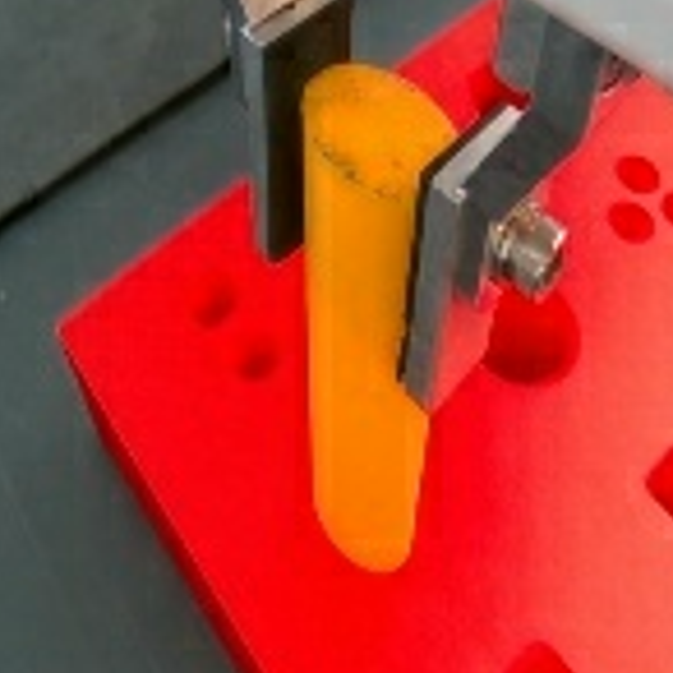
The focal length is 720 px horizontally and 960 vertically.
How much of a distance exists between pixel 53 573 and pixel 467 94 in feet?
0.70

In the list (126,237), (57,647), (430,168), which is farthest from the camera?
(126,237)

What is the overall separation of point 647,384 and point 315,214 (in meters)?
0.14

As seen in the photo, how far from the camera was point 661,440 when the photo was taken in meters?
0.22

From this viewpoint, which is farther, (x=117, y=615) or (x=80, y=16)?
(x=80, y=16)

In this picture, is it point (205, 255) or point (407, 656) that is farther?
point (205, 255)

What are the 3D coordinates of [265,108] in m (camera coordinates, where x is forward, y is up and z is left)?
(0.139, 0.032, 0.013)

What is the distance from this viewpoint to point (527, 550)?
200mm

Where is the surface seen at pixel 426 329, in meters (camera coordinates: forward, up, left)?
(0.129, 0.001, -0.016)

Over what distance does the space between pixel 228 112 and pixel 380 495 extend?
24.4cm

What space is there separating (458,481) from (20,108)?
10.04 inches

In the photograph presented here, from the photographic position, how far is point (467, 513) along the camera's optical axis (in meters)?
0.21

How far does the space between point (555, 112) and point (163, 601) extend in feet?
0.63

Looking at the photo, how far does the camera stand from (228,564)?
0.20m

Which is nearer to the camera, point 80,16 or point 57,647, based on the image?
point 57,647

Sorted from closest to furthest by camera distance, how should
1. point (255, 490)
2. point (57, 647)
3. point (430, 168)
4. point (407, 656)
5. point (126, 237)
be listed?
point (430, 168)
point (407, 656)
point (255, 490)
point (57, 647)
point (126, 237)

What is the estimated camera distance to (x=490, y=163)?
11.6 centimetres

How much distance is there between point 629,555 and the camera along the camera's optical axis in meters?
0.20

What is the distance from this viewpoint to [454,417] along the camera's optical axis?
0.22 metres

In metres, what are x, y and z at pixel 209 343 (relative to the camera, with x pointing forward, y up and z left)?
(0.243, -0.002, 0.043)

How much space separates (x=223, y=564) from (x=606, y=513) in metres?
0.11

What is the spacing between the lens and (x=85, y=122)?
35.9cm

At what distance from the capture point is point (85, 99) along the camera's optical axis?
359 millimetres
